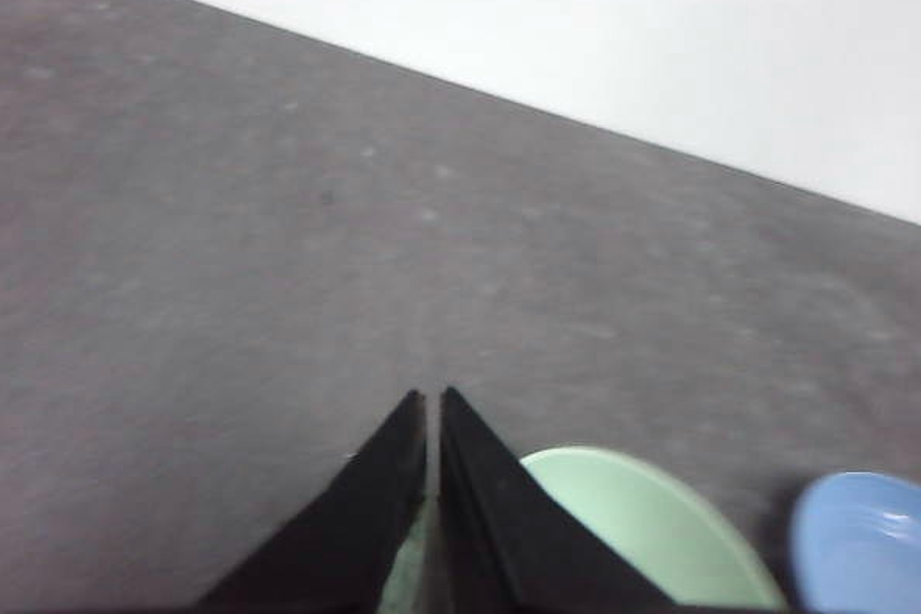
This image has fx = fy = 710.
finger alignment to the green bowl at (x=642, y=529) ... right by 9.3 centimetres / down by 16.3 centimetres
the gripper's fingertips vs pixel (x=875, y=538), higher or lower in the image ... higher
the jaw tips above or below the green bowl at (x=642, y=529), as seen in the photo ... above
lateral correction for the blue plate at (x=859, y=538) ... right
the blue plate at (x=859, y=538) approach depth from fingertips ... 21.7 centimetres
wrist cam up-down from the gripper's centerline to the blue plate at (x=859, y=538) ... down by 23.2 centimetres
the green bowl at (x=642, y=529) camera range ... 32.1 centimetres
